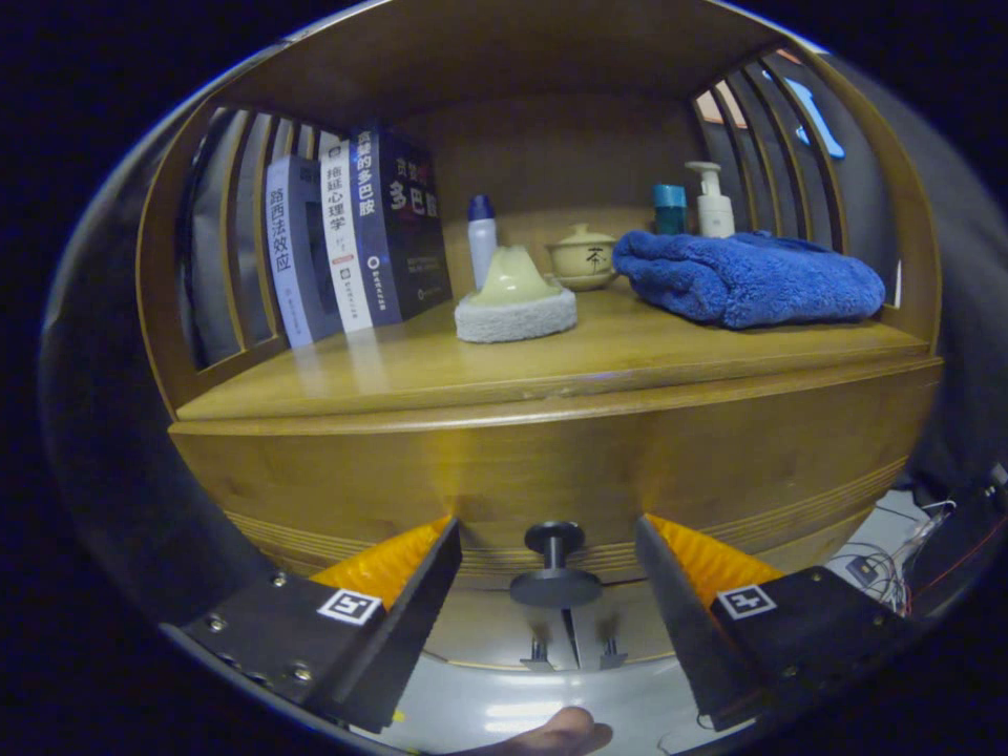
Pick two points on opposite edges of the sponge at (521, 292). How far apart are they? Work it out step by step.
Real span ≈ 5.9 cm
Endpoints: (466, 297), (566, 289)
Apparent span = √((566 - 466)² + (297 - 289)²) = 100 px
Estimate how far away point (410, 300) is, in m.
0.312
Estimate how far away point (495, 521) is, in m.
0.138
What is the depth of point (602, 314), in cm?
22.7
